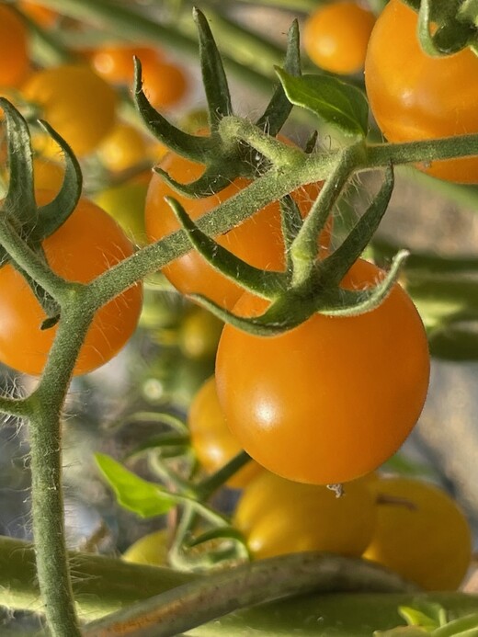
In terms of distance to the camera, which is greater: the green leaf at pixel x=328, y=100 or the tomato cluster at pixel x=362, y=525?
Answer:
The tomato cluster
depth from camera for the green calyx at pixel x=219, y=108
Answer:
5.8 inches
Estimate depth: the surface at x=244, y=277.
Answer:
5.2 inches
Need depth of the ripe tomato at pixel x=326, y=387 from the camera.
Answer:
5.5 inches
